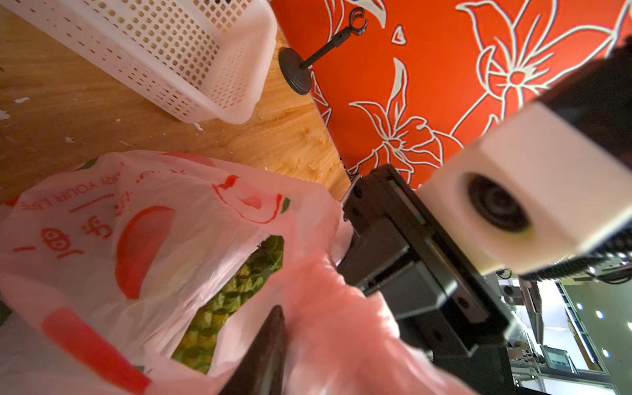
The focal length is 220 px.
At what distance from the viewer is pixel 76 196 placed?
21.2cm

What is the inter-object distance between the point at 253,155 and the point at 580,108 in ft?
1.339

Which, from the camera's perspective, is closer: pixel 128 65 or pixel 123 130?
pixel 128 65

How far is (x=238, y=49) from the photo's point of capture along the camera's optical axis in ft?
1.307

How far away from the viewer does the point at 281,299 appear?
0.101m

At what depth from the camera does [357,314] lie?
7.9 cm

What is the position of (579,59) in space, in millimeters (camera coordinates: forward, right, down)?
(435, 514, -244)

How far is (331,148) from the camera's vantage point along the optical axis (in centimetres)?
66.2

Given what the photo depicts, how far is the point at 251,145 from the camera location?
0.418 m

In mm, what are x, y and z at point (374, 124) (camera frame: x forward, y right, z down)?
(674, 166, -190)

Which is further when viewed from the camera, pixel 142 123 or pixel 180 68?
pixel 180 68

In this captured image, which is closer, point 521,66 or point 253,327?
point 253,327

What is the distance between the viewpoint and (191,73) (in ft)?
1.138

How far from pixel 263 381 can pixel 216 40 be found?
1.600 feet

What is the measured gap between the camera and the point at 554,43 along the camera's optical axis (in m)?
0.442

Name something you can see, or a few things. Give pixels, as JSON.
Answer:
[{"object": "green-yellow pineapple", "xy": [218, 307]}]

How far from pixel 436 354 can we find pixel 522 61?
24.13 inches

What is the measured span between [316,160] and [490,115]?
1.434 ft
